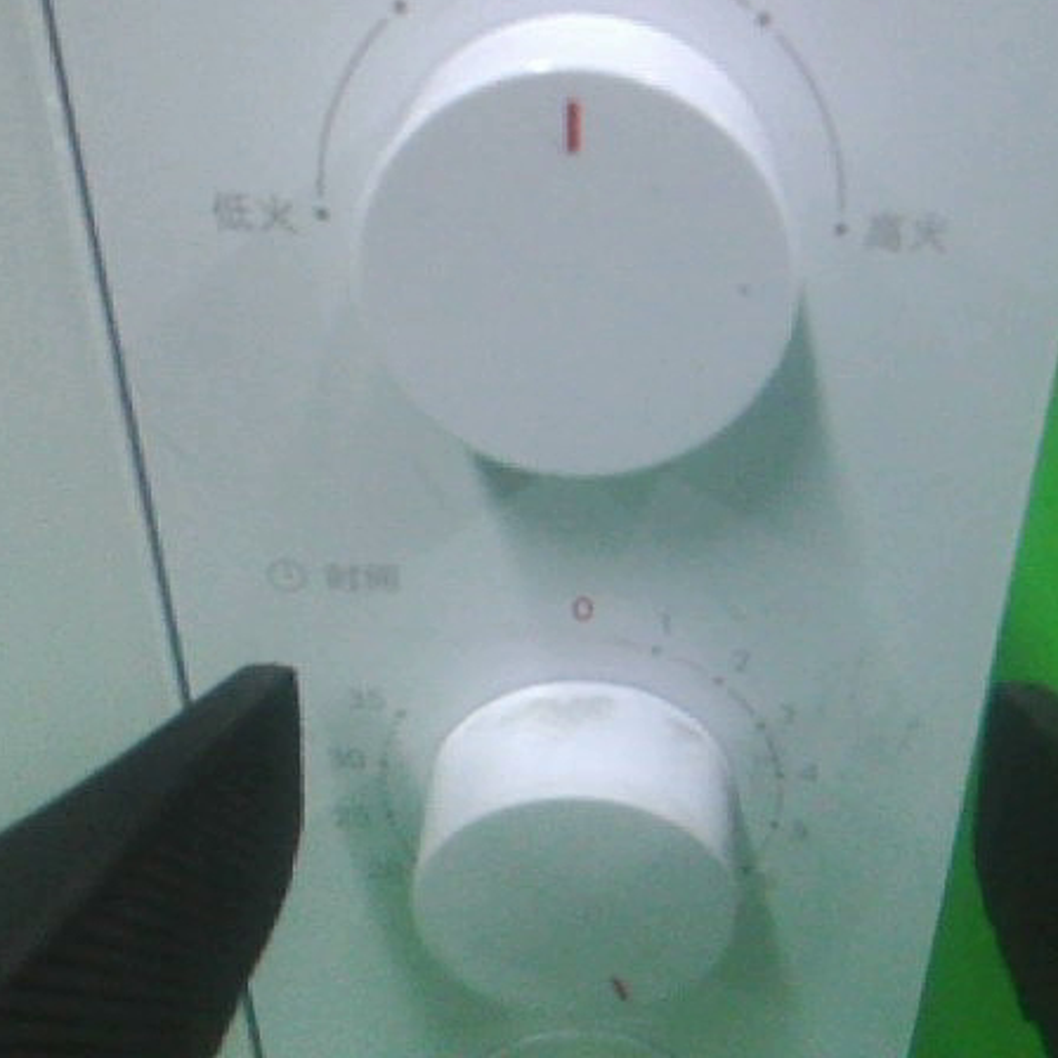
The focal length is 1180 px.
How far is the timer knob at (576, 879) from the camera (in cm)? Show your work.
Physical size ≈ 3.6 cm
Edges: (576, 683), (576, 997)
Size in pixels = 997 - 683 = 314 px
Depth = focal length * physical size / size in pixels = 1180 * 3.6 / 314 = 13.5 cm
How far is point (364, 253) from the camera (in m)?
0.095
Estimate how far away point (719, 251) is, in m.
0.095
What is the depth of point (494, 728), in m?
0.130
